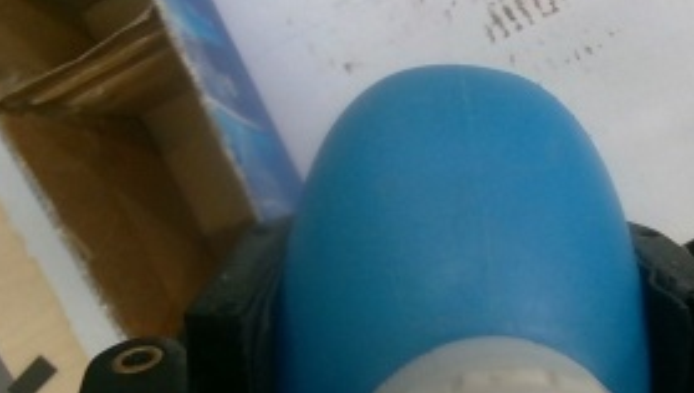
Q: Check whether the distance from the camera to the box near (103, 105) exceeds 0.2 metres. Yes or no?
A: yes
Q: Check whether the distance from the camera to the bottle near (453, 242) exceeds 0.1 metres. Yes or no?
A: no
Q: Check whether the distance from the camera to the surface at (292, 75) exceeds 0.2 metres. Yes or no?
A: yes
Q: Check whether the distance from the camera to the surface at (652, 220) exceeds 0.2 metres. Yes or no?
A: yes
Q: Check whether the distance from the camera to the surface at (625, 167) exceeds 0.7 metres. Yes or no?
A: no
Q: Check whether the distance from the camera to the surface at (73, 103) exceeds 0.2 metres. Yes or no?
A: yes
